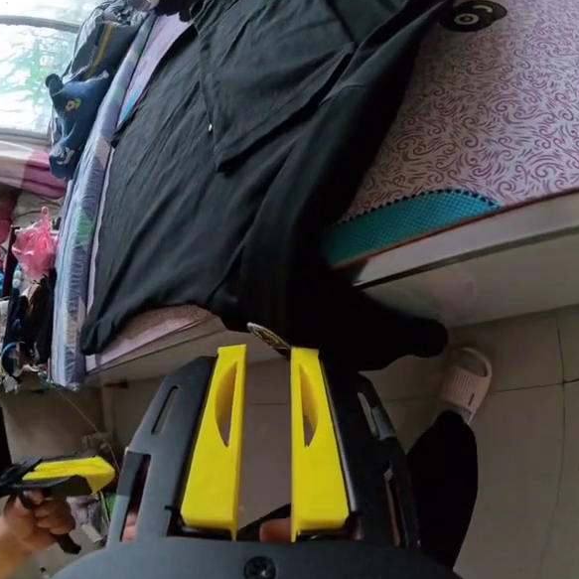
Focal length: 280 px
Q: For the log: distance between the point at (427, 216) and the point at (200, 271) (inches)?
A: 7.5 in.
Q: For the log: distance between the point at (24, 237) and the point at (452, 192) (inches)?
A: 74.9 in.
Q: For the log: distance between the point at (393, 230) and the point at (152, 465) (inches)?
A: 6.3 in.
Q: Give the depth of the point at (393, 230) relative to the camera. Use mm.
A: 158 mm.
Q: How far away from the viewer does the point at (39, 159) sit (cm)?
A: 171.2 cm.
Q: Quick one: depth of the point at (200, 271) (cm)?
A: 25.0 cm.
